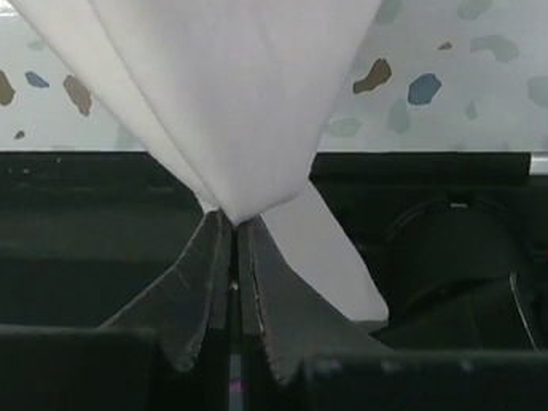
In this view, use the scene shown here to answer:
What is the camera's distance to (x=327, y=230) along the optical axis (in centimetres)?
30.7

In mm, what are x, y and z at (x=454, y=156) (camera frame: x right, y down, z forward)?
(81, -22, 285)

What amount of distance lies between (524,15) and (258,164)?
0.513 feet

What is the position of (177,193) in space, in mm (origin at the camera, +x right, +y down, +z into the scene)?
(-48, -6, 311)

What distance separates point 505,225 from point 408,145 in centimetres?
5.5

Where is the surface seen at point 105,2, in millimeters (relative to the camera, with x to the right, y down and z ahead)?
(-55, -67, 198)

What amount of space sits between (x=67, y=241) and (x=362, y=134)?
0.17 metres

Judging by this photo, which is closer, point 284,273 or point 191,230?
point 284,273

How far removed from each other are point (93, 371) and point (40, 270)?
33.7 centimetres

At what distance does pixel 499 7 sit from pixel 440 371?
0.802 ft

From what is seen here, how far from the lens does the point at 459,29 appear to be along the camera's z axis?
0.25 meters

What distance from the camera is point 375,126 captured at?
282mm

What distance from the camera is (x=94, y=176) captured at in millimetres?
310

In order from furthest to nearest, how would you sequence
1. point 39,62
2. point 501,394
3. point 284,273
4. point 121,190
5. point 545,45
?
point 121,190 → point 39,62 → point 545,45 → point 284,273 → point 501,394

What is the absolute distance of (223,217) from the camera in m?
0.14

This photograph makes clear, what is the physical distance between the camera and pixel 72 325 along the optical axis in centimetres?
36.3

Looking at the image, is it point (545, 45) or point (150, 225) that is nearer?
point (545, 45)

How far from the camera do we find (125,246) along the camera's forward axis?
1.084ft

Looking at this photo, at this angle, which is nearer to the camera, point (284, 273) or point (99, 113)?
point (284, 273)

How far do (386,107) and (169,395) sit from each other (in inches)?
9.63

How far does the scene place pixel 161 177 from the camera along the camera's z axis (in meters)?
0.31

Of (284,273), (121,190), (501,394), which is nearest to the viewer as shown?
(501,394)

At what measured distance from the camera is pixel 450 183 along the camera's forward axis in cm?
28.8
